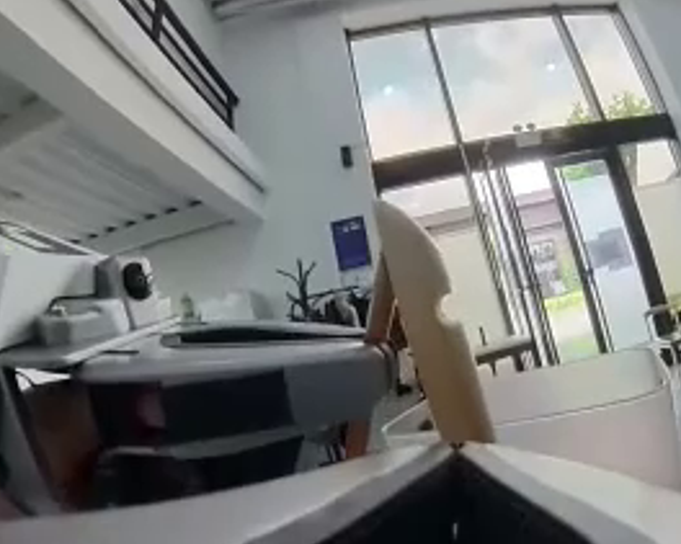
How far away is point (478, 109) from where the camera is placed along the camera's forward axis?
12.412 feet

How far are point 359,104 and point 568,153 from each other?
2285 millimetres

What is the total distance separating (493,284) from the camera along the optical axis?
11.386ft

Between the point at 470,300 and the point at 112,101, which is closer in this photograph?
the point at 112,101

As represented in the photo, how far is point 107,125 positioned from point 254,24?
9.872ft

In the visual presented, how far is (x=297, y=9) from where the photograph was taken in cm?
409.0

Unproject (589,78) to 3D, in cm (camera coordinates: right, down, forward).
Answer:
(275.6, -229.3, 356.3)

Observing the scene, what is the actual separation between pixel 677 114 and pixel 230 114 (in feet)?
16.065

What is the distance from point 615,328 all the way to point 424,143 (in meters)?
2.739

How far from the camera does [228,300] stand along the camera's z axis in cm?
323.4

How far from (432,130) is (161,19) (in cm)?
263.7

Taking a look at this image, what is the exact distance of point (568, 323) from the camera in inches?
129.49

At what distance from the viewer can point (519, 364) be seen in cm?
330.1

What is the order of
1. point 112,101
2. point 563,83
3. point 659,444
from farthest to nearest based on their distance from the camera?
1. point 563,83
2. point 112,101
3. point 659,444

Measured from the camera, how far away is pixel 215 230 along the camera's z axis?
3798 mm

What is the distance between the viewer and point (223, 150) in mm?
2978

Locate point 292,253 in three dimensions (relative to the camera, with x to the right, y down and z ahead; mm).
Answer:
(-432, -160, 3611)

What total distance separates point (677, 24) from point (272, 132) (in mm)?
5084

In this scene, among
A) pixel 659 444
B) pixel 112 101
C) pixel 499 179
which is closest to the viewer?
pixel 659 444

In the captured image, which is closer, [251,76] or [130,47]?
[130,47]

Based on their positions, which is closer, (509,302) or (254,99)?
(509,302)

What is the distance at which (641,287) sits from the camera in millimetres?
3159

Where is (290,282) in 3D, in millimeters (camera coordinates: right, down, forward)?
(-449, 92, 3572)
